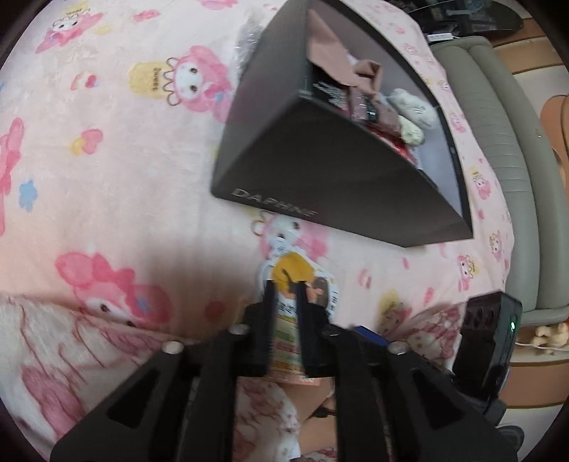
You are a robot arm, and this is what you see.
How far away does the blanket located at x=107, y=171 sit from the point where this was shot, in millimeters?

102 mm

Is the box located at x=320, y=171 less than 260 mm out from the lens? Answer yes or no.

yes

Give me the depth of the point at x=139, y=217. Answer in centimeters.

11.5 cm

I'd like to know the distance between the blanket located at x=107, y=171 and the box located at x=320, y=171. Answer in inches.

5.2 in

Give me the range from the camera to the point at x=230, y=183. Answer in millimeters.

128 mm

